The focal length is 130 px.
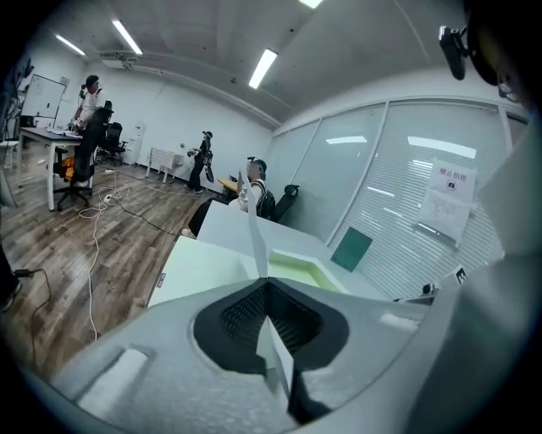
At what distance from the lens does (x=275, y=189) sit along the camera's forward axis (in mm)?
2443

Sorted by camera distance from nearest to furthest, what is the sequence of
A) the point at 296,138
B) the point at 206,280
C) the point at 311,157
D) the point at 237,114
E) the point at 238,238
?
the point at 206,280
the point at 238,238
the point at 311,157
the point at 296,138
the point at 237,114

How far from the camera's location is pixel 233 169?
390.3 cm

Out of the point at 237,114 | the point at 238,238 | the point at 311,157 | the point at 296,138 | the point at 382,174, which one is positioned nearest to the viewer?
the point at 238,238

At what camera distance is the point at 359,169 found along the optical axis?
3.357 feet

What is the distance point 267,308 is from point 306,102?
363.0cm

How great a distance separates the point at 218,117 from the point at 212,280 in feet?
14.527

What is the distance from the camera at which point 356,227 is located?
0.926 m

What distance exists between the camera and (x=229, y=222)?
2.085 ft

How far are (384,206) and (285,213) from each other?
1.269 m

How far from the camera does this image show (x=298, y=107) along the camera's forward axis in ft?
8.742

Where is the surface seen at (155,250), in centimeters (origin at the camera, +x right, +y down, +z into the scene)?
(-120.2, 36.8, 107.1)

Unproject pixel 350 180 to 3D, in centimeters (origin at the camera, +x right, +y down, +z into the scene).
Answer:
(78.8, -34.7, 109.7)

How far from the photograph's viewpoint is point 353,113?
3.916 feet

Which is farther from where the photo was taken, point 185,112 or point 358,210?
point 185,112

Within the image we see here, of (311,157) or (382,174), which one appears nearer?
(382,174)

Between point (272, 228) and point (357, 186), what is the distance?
86.0 centimetres

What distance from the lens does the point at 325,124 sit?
64.48 inches

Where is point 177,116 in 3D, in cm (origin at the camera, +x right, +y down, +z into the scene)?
(-264.7, -288.0, 267.1)

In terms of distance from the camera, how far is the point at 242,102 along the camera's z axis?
2776 millimetres

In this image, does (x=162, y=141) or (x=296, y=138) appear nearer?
(x=296, y=138)

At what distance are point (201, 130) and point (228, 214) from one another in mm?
3872

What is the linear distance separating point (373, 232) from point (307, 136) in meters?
1.939
